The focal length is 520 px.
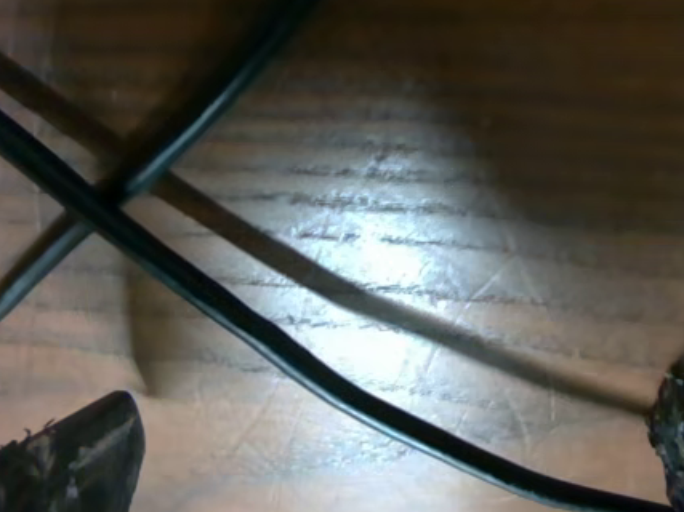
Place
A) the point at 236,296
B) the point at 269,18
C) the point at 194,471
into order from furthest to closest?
the point at 194,471 → the point at 236,296 → the point at 269,18

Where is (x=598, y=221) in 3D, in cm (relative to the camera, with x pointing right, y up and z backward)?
(3.8, 0.5, -7.4)

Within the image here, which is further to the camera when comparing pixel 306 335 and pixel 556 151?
pixel 306 335

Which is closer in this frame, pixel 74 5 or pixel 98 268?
pixel 74 5

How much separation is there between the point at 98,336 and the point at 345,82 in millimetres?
68

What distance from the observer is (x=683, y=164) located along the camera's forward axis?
0.220 ft

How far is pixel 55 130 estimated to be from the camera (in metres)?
0.08

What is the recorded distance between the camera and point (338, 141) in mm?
73

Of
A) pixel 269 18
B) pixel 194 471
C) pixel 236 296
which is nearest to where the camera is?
pixel 269 18

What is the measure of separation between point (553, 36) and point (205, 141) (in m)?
0.05

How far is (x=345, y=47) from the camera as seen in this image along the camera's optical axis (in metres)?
0.07

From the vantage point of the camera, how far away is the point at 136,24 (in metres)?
0.07

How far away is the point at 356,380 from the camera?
0.10m

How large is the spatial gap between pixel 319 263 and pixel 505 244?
0.097ft

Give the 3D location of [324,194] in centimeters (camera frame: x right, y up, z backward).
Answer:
(-0.2, 0.9, -7.8)

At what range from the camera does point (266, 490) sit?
124 mm

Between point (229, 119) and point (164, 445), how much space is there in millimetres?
79

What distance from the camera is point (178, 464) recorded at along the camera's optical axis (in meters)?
0.12

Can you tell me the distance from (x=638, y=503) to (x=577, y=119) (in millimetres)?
90

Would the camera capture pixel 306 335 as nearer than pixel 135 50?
No

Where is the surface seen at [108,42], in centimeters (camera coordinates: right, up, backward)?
(-3.0, 2.8, -6.9)

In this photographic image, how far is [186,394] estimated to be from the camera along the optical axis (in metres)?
0.11

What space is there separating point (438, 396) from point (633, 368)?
0.04 m
